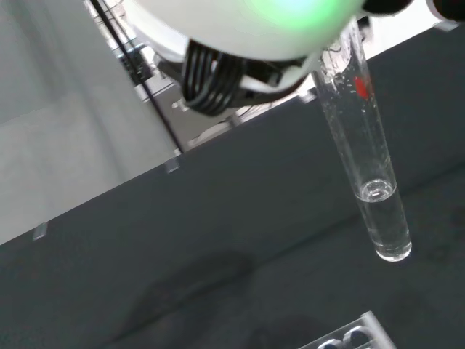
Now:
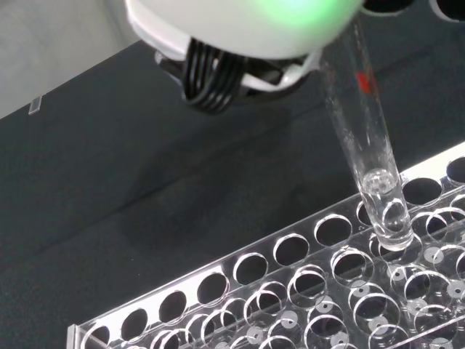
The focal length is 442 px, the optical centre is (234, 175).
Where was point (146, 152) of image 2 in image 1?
[139, 285]
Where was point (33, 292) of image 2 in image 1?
out of view
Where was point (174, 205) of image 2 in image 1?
[162, 338]
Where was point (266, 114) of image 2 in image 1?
[237, 259]
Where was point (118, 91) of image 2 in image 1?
[117, 224]
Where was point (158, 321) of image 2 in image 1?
out of view
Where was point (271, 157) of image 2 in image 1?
[240, 299]
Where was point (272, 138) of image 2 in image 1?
[241, 282]
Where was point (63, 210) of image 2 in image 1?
[68, 336]
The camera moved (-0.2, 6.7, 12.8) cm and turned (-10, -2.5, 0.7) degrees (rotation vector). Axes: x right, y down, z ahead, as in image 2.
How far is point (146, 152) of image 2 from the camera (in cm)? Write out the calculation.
In image 1: (139, 285)
Lens distortion: small
Corrected for the turn = (139, 285) rotated by (10, 2.5, -0.7) degrees = (162, 206)
Shift in y = 206 - 152 = 54 px
Pixels from centre = 206 - 175 = 31 px
Depth = (focal length × move down - pixels from centre × move ahead) / shift = (442 × 6.7 - 31 × 12.8) / 54 = (2961.4 - 396.8) / 54 = 2564.6 / 54 = 47.5 cm
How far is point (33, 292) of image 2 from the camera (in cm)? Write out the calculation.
In image 1: out of view, so can't triangulate
Depth ≈ 40.1 cm
